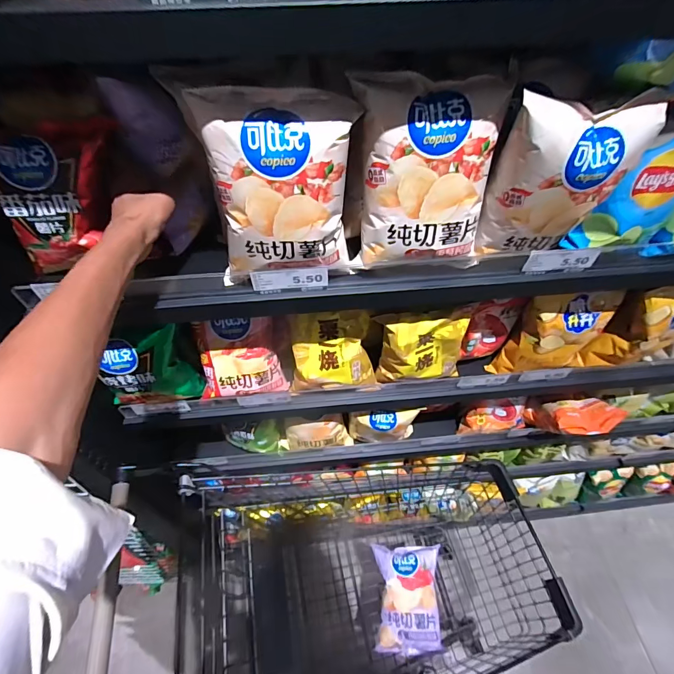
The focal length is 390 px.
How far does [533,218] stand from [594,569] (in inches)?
57.76

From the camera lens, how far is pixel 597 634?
1195 millimetres

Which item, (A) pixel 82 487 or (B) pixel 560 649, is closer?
(A) pixel 82 487

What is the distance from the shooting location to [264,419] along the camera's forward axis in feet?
2.531

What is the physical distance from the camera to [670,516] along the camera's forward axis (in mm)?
1451

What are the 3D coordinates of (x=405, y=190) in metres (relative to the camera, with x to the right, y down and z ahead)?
(0.069, -0.146, 0.386)

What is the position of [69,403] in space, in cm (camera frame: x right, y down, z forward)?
(-18.9, 4.7, 27.2)

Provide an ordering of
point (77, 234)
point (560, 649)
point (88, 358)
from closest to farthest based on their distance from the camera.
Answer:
1. point (88, 358)
2. point (77, 234)
3. point (560, 649)

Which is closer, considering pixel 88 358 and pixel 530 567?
pixel 88 358

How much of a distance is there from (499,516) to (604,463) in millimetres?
507

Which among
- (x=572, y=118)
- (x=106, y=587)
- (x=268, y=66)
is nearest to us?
(x=572, y=118)

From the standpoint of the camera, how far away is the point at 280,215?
38.1 centimetres

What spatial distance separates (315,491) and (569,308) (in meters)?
0.808

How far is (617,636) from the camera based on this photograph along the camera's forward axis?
1.226m

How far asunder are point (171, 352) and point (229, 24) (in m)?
0.427

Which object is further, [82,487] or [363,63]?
[82,487]

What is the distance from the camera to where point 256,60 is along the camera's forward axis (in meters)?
0.393

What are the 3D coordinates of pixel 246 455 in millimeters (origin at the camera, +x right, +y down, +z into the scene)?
(-211, 275, 893)

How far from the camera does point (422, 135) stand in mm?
352

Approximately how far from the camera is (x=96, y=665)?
1.667 ft

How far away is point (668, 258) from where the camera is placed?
1.691 ft

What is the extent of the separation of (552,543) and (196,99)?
1698mm

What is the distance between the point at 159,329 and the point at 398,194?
1.278 feet
